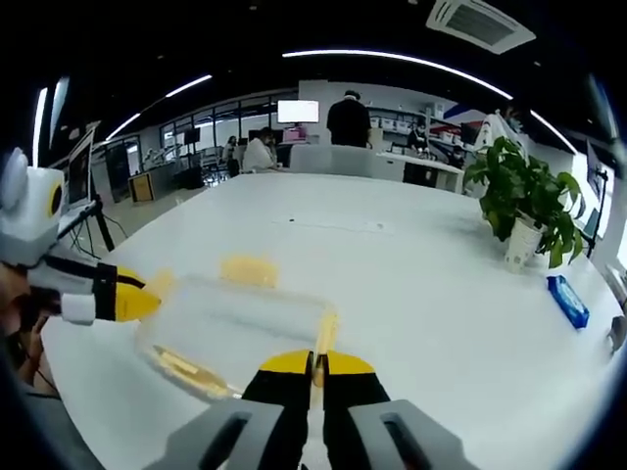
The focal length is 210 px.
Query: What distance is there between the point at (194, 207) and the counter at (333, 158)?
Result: approx. 71 cm
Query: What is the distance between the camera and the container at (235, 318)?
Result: approx. 22 cm
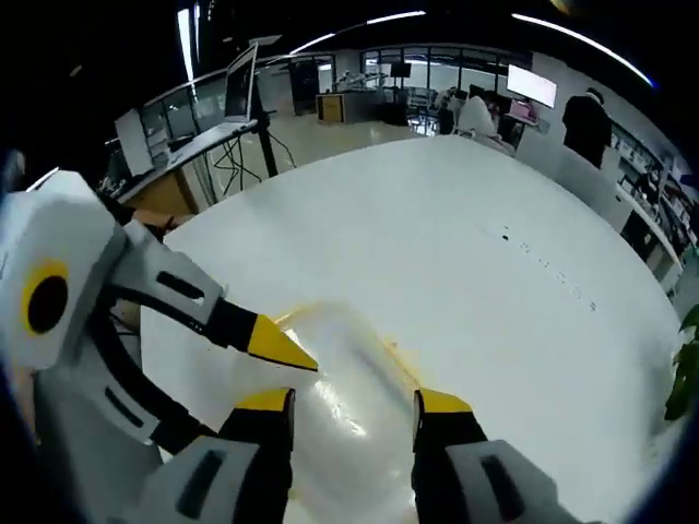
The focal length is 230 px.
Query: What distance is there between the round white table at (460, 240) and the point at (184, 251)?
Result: approx. 50 cm
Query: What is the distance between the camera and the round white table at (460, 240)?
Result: approx. 32 cm
